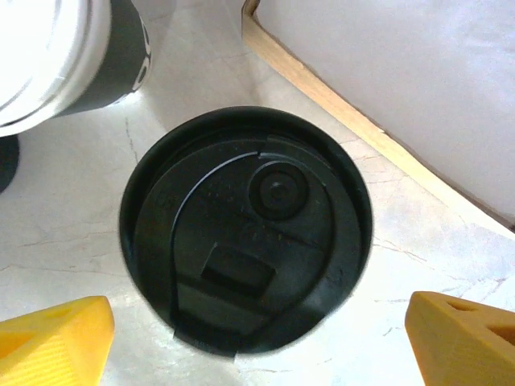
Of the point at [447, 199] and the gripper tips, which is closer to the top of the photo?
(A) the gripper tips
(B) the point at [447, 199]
(B)
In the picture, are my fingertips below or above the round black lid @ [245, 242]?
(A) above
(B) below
(B)
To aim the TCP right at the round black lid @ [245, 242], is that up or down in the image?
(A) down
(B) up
(B)
